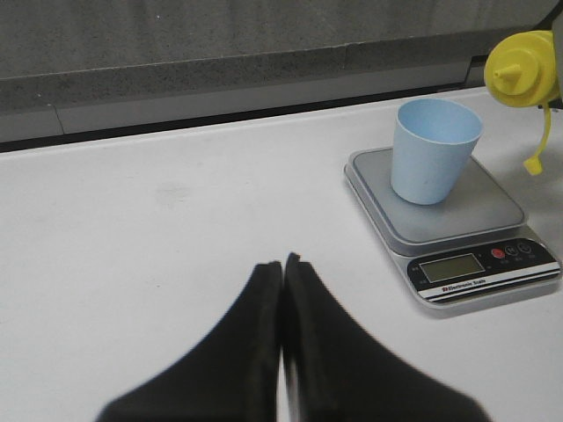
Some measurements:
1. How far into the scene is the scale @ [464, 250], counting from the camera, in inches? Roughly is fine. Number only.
16
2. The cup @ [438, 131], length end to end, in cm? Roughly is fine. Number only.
10
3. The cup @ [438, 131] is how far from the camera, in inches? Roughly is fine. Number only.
17
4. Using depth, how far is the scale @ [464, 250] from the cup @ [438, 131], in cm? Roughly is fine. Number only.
12
